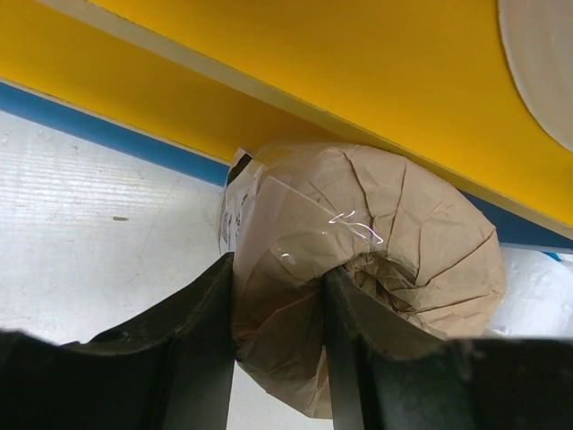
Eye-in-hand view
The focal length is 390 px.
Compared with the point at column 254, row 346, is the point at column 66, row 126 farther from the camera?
Yes

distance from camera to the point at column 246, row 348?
The point at column 246, row 348 appears at a camera distance of 125 millimeters.

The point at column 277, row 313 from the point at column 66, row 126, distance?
The distance of the point at column 277, row 313 from the point at column 66, row 126 is about 285 millimeters.

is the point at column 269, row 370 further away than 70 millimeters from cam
Yes

